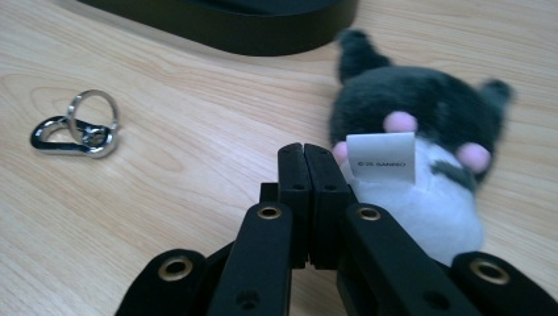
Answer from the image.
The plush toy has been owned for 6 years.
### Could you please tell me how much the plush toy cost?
Sorry, the photo can't show that.

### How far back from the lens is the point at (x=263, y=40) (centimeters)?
19.2 centimetres

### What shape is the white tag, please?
The white tag is roughly rectangular.

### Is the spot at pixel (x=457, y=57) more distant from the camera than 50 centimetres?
No

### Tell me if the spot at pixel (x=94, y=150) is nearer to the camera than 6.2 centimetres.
No

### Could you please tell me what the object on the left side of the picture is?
It is a metal clip with a ring attached to it.

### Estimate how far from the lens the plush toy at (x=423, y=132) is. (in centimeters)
11.8 centimetres

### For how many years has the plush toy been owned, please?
The plush toy has been owned for 6 years.

